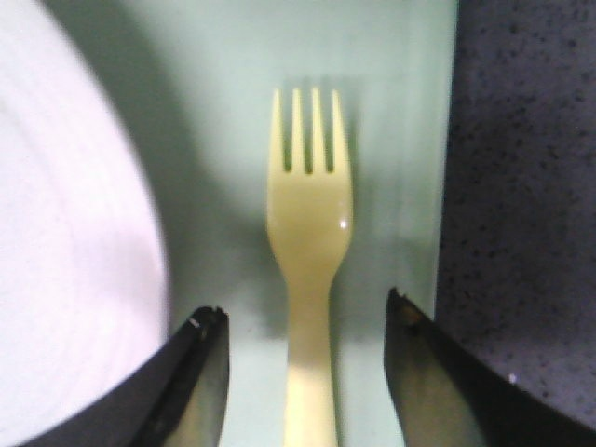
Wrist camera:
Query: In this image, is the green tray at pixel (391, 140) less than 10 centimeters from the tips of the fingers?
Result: yes
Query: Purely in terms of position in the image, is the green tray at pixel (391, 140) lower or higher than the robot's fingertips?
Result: higher
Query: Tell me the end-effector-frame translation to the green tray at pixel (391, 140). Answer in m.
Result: right by 0.025, then up by 0.044, then forward by 0.034
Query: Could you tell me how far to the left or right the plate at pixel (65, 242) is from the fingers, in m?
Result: left by 0.076
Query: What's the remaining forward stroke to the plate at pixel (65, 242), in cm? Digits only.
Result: 3.5
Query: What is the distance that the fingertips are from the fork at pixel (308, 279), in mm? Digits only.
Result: 26
